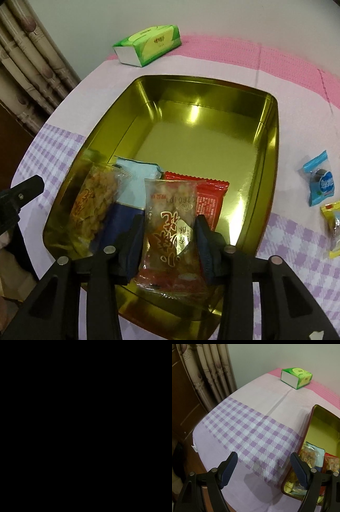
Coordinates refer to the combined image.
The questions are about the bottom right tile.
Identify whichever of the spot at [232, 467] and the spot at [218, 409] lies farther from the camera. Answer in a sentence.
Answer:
It would be the spot at [218, 409].
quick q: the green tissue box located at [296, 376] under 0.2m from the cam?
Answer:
no
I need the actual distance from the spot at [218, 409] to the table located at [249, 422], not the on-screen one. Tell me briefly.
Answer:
Around 0.127m.
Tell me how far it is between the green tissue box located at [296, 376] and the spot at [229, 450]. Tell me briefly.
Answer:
About 0.343m apart.
